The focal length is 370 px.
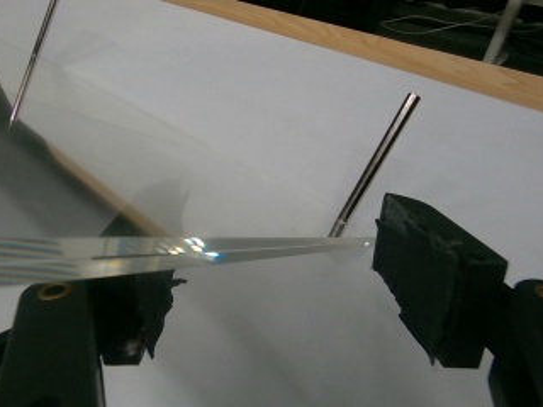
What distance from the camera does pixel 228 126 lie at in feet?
0.820

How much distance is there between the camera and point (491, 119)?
0.817 ft

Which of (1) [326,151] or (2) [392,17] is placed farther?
(2) [392,17]

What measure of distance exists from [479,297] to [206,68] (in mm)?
285

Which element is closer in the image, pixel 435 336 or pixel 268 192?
pixel 435 336

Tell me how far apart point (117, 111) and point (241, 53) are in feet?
0.399

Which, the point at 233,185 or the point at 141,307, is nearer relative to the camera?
the point at 141,307

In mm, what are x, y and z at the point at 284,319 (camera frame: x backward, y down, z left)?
(-157, 49, -5)

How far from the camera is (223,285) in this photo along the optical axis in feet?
0.551

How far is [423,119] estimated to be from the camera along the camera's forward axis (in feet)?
0.823

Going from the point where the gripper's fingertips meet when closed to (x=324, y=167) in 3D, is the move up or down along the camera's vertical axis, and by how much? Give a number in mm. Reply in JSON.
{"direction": "up", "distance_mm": 28}

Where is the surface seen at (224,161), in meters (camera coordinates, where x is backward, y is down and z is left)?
(-0.225, -0.026, 0.029)

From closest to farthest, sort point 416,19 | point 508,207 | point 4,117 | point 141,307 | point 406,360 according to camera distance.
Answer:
1. point 141,307
2. point 406,360
3. point 508,207
4. point 4,117
5. point 416,19

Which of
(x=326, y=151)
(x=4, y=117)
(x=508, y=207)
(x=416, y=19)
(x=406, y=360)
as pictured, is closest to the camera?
(x=406, y=360)

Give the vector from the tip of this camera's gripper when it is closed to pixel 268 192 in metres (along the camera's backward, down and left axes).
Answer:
(-0.095, -0.013, 0.001)

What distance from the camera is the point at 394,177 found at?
0.215m

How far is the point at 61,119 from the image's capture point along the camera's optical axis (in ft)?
0.855

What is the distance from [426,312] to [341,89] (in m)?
0.228

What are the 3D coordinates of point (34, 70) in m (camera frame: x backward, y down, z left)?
(-0.313, -0.120, 0.213)

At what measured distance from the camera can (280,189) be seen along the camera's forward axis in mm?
209

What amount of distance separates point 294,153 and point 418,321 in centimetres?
16.0

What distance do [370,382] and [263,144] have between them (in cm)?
14.7

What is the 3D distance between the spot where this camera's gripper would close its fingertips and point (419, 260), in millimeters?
46

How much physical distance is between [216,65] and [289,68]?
0.061 meters

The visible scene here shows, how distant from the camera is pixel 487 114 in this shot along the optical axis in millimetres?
253

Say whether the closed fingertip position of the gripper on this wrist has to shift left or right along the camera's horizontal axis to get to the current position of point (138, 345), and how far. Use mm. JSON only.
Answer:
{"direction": "left", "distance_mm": 24}

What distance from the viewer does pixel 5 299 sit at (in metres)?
0.162
